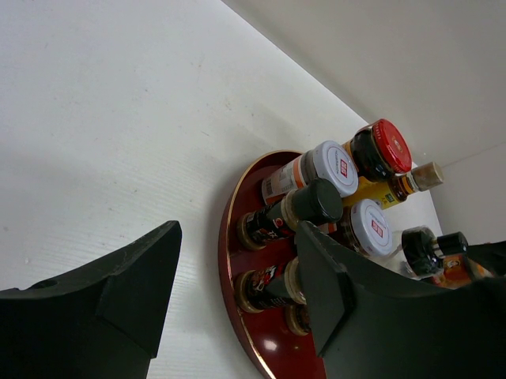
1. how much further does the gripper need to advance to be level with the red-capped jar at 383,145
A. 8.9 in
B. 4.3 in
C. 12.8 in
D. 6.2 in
D.
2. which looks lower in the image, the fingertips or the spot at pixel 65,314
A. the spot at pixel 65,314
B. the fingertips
A.
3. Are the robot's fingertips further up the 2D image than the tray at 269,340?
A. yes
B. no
A.
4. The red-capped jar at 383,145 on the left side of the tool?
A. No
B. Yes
A.
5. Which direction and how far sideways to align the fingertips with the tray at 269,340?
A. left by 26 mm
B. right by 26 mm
B.
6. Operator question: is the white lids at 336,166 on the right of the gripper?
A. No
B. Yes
B.
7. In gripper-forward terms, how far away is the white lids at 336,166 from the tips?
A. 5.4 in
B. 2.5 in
A.
